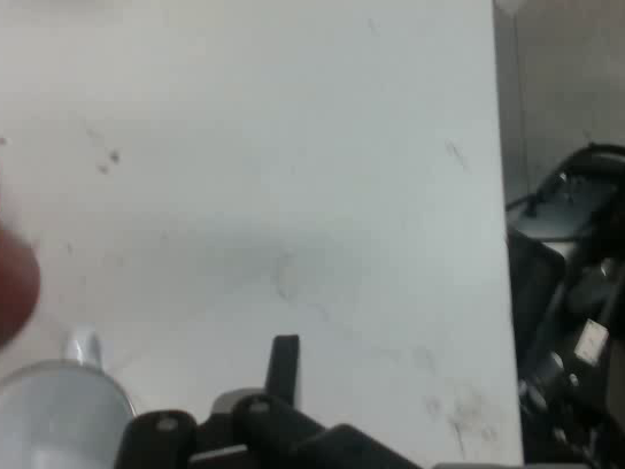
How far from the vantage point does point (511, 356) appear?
0.449m

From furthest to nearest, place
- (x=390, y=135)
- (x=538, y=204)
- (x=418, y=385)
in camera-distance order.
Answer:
1. (x=538, y=204)
2. (x=390, y=135)
3. (x=418, y=385)

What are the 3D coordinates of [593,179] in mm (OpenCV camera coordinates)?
(372, -72, 914)

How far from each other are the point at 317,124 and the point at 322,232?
0.275 feet

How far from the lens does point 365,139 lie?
50.1cm

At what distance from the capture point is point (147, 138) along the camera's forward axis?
1.649 ft

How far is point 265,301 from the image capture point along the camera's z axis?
1.518 feet

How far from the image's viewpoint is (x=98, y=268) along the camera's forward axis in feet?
1.542

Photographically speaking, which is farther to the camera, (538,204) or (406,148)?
(538,204)

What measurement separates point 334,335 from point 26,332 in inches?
7.77

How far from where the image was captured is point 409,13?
54.0 cm

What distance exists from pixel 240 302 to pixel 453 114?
0.207 m

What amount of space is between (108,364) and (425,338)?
8.02 inches

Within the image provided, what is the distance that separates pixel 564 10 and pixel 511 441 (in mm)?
1040

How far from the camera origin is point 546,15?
4.109 feet

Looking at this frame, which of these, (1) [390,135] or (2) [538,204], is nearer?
(1) [390,135]

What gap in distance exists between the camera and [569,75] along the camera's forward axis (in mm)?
1205

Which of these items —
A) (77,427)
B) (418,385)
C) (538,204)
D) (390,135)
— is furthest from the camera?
(538,204)

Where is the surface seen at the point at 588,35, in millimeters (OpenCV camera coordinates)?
(496, -359, 1241)

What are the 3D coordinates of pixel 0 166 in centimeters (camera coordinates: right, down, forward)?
(-21.7, -4.8, 49.6)

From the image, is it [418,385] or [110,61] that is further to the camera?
[110,61]

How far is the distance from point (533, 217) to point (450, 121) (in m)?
0.489

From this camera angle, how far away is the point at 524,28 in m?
1.239
